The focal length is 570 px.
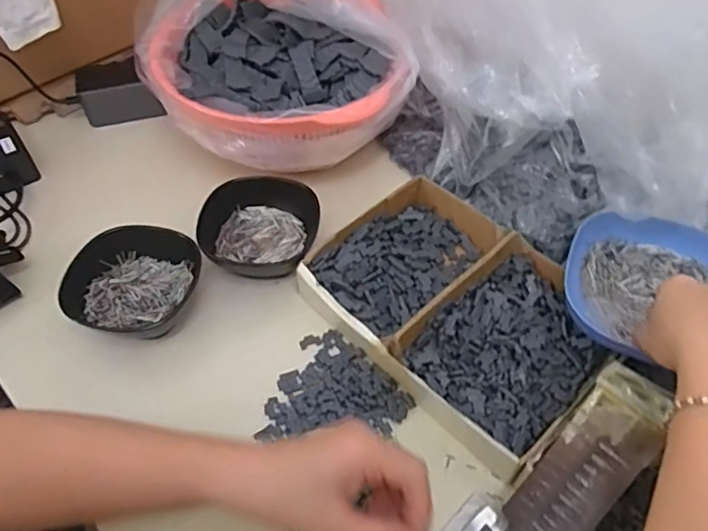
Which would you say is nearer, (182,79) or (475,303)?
(475,303)

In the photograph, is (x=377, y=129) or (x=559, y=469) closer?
(x=559, y=469)

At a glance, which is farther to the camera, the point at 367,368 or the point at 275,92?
the point at 275,92

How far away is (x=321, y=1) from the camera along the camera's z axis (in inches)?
23.89

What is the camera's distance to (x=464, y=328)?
45.4 centimetres

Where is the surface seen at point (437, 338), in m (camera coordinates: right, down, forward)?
(0.065, 0.057, 0.450)

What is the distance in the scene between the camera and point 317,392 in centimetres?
46.2

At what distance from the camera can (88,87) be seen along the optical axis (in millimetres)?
627

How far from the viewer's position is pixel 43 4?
571 mm

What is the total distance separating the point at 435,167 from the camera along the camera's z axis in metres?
0.59

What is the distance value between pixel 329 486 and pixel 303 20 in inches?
19.19

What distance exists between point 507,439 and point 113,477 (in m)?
0.26

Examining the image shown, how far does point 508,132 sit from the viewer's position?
0.52m

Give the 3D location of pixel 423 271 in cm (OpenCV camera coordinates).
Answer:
(6.3, 0.6, 52.1)

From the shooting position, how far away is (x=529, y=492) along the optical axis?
1.237ft

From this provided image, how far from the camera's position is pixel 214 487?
12.82 inches

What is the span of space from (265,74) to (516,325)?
0.35 m

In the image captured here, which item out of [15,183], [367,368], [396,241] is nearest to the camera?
[367,368]

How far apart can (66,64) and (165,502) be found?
544 mm

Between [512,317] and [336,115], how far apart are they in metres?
0.23

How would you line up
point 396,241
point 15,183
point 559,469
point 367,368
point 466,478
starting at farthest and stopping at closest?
point 15,183 → point 396,241 → point 367,368 → point 466,478 → point 559,469

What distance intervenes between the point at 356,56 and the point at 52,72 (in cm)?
35.7

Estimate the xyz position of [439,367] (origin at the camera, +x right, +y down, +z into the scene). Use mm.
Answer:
(66, 78, 439)
